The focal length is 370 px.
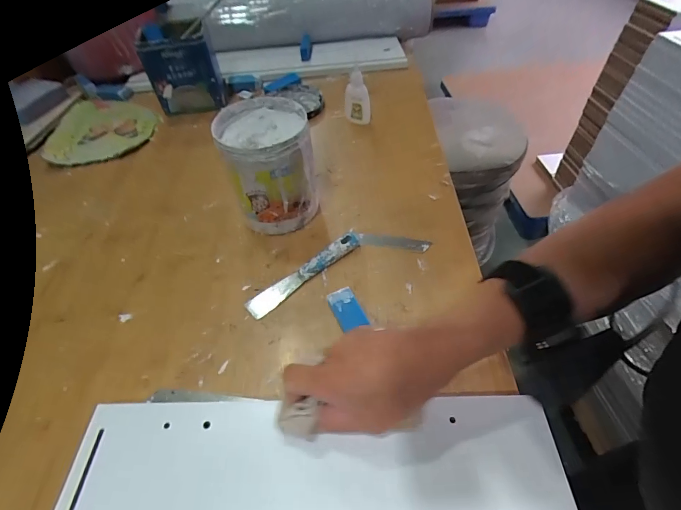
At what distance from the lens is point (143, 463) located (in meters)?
0.28

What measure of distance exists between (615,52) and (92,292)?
1500 mm

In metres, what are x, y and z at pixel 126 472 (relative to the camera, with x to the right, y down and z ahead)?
(-0.161, 0.164, 0.281)

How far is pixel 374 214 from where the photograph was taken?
0.46 metres

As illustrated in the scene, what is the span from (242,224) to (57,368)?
0.23 metres

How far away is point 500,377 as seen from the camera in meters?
0.32

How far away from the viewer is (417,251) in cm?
41.4

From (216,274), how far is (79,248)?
0.18 meters

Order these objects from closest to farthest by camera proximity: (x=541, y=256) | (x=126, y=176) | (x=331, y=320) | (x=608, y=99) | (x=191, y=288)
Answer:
(x=541, y=256)
(x=331, y=320)
(x=191, y=288)
(x=126, y=176)
(x=608, y=99)

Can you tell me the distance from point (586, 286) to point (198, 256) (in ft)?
1.23

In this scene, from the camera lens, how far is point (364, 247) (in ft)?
1.37

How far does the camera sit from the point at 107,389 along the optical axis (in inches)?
12.97

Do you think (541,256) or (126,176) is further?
(126,176)

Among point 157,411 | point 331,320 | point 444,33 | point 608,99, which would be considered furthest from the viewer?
point 444,33

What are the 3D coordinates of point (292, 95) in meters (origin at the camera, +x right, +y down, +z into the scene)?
(-0.084, -0.277, 0.647)

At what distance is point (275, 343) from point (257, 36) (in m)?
0.68

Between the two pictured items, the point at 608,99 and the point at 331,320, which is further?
the point at 608,99

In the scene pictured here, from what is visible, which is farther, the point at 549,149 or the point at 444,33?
the point at 444,33

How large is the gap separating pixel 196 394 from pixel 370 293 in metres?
0.18

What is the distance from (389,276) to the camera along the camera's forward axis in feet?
1.30

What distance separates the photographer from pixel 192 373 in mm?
337

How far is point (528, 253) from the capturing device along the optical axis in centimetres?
27.5

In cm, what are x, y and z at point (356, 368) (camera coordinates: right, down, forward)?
(1.1, 7.8, 25.4)
